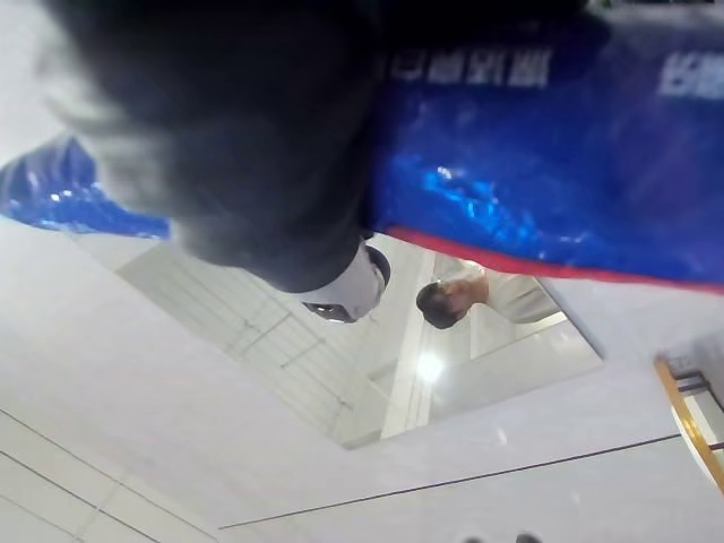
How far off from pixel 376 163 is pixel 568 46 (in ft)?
0.129

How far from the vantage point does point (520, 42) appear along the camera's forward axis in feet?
0.198

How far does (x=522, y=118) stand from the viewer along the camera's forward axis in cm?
6.4

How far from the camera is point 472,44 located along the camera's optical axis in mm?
63

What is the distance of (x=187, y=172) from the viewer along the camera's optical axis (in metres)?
0.065

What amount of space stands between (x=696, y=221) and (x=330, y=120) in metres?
0.071

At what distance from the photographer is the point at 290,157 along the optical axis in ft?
0.210

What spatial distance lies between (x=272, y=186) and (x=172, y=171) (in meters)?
0.019

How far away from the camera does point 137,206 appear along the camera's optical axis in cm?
7.4

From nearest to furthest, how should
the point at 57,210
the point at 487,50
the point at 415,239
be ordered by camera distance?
the point at 487,50 → the point at 415,239 → the point at 57,210

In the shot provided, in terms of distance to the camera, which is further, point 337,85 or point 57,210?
point 57,210

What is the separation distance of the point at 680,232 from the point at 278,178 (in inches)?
3.07

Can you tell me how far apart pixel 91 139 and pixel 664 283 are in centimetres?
11.2

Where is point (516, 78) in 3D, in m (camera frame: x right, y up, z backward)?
(0.030, 0.037, -0.062)

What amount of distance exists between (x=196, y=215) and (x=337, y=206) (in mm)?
30

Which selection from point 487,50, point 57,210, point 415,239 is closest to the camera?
point 487,50

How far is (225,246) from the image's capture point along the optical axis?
0.075 metres

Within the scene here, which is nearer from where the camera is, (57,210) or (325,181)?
(325,181)

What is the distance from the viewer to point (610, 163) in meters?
0.060

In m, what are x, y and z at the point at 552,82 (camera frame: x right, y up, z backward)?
(0.036, 0.036, -0.061)

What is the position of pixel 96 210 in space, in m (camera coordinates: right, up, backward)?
(-0.100, 0.029, -0.134)

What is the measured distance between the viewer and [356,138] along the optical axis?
72mm
